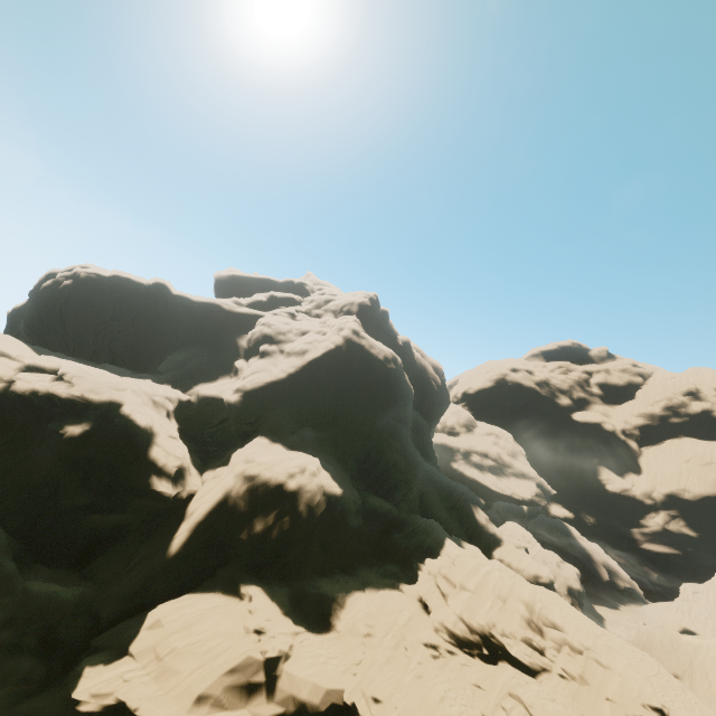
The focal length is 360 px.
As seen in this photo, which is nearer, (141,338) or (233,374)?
(233,374)

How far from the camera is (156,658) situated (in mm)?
16984

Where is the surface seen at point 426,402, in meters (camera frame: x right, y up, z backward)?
(12.16, -7.81, -63.28)

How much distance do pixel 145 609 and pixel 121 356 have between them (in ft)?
104

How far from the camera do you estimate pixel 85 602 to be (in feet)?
68.4

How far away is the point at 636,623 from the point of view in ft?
189

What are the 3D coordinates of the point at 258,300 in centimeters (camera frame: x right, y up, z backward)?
(-1462, 851, -5288)

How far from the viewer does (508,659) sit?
65.8ft

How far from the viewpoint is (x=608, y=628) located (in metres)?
55.4

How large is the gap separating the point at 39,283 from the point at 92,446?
3703 cm

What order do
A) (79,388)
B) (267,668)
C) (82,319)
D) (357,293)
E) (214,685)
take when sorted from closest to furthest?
(214,685)
(267,668)
(79,388)
(82,319)
(357,293)

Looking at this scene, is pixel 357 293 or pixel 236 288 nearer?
pixel 357 293

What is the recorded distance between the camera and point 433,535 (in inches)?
1248

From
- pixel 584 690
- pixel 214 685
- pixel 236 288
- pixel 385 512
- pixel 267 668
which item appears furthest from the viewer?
pixel 236 288

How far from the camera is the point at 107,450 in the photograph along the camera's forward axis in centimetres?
2303

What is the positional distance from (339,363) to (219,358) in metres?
14.2

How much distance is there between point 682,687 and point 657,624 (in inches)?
1481

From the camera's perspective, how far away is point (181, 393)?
34.5 metres

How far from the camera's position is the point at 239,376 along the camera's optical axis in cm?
3831

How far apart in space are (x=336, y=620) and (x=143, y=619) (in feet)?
34.5

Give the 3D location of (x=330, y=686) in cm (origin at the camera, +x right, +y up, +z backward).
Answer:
(-131, -1575, -1717)

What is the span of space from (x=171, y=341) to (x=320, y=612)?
37343mm
